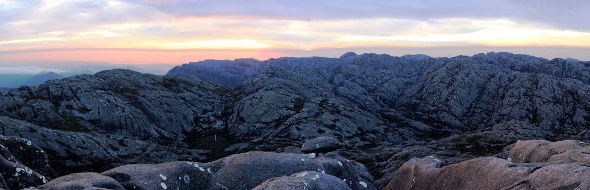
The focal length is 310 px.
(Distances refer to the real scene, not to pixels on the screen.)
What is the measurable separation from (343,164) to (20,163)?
2981 centimetres

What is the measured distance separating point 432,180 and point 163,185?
23.1 metres

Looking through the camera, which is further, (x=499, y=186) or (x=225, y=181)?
(x=225, y=181)

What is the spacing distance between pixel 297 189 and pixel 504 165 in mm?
15274

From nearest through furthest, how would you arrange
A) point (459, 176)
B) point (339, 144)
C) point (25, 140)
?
point (459, 176), point (25, 140), point (339, 144)

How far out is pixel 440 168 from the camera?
28.9m

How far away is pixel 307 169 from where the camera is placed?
27375mm

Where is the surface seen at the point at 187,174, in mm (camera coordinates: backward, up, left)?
(-26156, -6770, 9051)

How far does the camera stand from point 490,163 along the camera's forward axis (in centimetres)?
2259

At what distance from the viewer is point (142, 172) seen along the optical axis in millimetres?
24266

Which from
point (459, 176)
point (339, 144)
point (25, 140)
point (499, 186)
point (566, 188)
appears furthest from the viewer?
point (339, 144)

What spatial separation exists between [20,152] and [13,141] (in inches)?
54.0

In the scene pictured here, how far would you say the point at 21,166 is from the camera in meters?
24.0

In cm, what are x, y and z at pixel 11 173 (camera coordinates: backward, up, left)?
(-2302, -583, 2110)

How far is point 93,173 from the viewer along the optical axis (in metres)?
22.3

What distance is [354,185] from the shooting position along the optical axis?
97.0 ft

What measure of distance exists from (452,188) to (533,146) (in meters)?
20.3

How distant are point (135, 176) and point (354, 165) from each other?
22.7 metres

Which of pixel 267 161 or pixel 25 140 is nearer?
pixel 267 161

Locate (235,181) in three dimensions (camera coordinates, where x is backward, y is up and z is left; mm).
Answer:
(-26047, -7268, 4996)

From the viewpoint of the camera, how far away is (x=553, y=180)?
1692 centimetres

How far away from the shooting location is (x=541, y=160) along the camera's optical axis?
3375 cm
